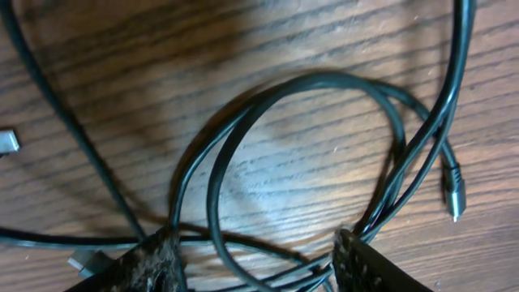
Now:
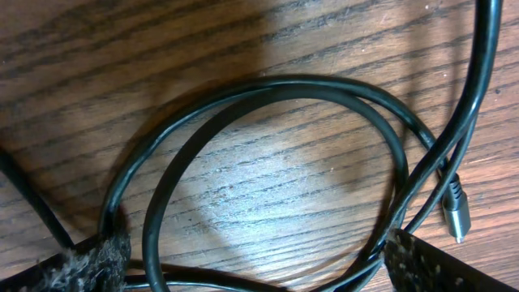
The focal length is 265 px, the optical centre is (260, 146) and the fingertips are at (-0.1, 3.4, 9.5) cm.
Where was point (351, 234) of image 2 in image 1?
[349, 208]
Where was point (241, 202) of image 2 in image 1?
[258, 176]
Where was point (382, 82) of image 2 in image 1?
[379, 77]
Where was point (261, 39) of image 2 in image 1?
[283, 40]
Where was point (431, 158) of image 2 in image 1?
[416, 141]
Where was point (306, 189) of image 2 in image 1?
[313, 166]
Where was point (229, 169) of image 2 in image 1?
[250, 147]
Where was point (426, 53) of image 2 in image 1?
[415, 55]
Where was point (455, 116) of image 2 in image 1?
[435, 108]
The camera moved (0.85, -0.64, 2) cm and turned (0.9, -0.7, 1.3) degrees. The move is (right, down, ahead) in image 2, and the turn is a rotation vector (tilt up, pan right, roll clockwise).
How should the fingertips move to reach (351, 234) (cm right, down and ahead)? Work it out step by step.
Match in image 1: (349, 208)
Lens distortion: small
With the camera's turn undone = (349, 208) rotated by (-0.9, 0.7, -1.3) degrees = (354, 211)
Parallax in y = 211 - 234 = -23 px
Pixels from centre = 211 - 146 = 65 px
Depth = (focal length · move down - pixels from centre · move ahead) / parallax = (265 · (-0.64) - 65 · 2) / (-23) = (-169.6 - 130) / (-23) = -299.6 / (-23) = 13.0 cm
Right of the camera = (x - centre x) · depth / focal length = (351 - 260) · 13.0 / 265 = 4.5 cm
Down from the camera = (y - centre y) · depth / focal length = (234 - 146) · 13.0 / 265 = 4.3 cm
Offset = (right, down, depth) - fingertips = (4.5, 4.3, 13.0) - (-0.1, 3.4, 9.5) = (4.6, 0.9, 3.5) cm
Between the fingers? no
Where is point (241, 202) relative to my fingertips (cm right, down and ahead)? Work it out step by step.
Match in image 1: (258, 176)
Lens distortion: small
With the camera's turn undone = (258, 176) rotated by (-0.9, 0.7, -1.3) degrees = (262, 180)
Parallax in y = 180 - 202 = -22 px
Pixels from centre = 180 - 146 = 34 px
Depth = (focal length · move down - pixels from centre · move ahead) / parallax = (265 · (-0.64) - 34 · 2) / (-22) = (-169.6 - 68) / (-22) = -237.6 / (-22) = 10.8 cm
Right of the camera = (x - centre x) · depth / focal length = (241 - 260) · 10.8 / 265 = -0.8 cm
Down from the camera = (y - centre y) · depth / focal length = (202 - 146) · 10.8 / 265 = 2.3 cm
Offset = (right, down, depth) - fingertips = (-0.8, 2.3, 10.8) - (-0.1, 3.4, 9.5) = (-0.7, -1.1, 1.3) cm
Between the fingers? no
